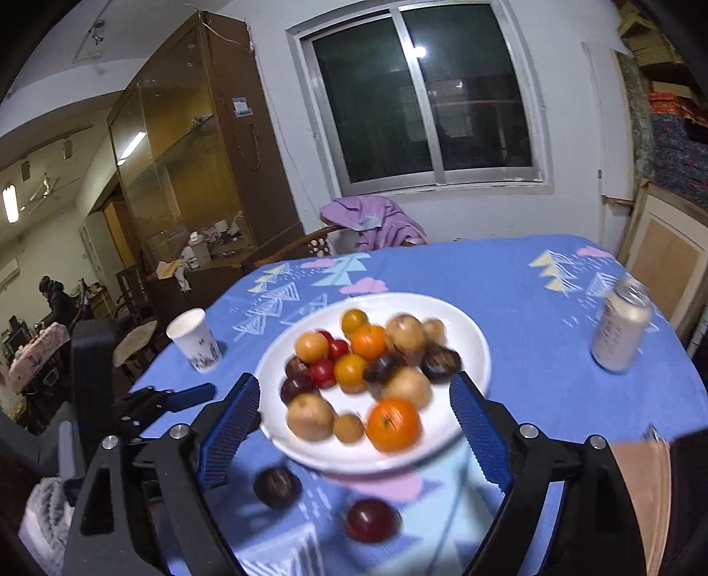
Need the camera-distance difference: point (417, 315) minus point (255, 454). Measure in millimeters.

The additional distance from the camera to point (417, 315), beyond point (255, 454), is 110 mm.

Give me the range from the camera to point (316, 253). Measure in millimeters.

The distance from the camera to point (316, 253) comes out to 1247 mm.

Compute the depth of point (362, 205) in camera coordinates. Measure in millimeters.

In camera coordinates, point (362, 205) has a depth of 1117 mm.

